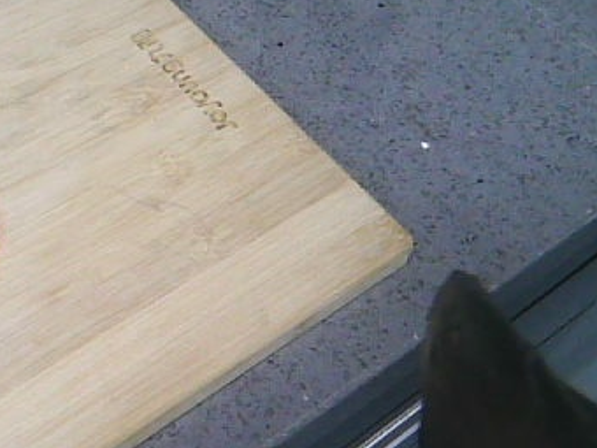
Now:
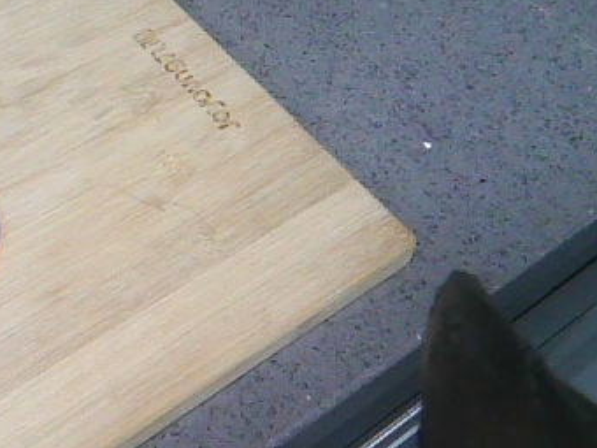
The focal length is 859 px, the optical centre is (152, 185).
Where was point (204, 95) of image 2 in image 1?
[201, 96]
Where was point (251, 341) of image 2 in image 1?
[249, 342]
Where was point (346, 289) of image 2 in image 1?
[344, 289]
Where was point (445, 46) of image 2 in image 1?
[442, 46]
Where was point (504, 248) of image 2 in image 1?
[502, 248]
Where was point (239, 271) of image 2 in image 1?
[237, 271]
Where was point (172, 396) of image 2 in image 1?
[170, 396]
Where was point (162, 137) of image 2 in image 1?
[159, 138]
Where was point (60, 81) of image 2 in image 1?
[58, 82]
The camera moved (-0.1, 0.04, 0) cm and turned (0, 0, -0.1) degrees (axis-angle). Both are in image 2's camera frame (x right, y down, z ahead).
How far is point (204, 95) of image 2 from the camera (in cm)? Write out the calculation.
In image 1: (201, 96)
Lens distortion: small
Corrected for the turn = (201, 96) rotated by (0, 0, 0.1) degrees = (201, 96)
Disparity in x = 201 - 204 = -3 px, too small to triangulate
Estimated depth: about 37.1 cm
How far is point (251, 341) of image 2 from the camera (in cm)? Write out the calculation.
In image 1: (249, 342)
Lens distortion: small
Corrected for the turn = (249, 342) rotated by (0, 0, 0.1) degrees = (249, 342)
Disparity in x = 249 - 251 = -2 px, too small to triangulate
Estimated depth: about 30.7 cm
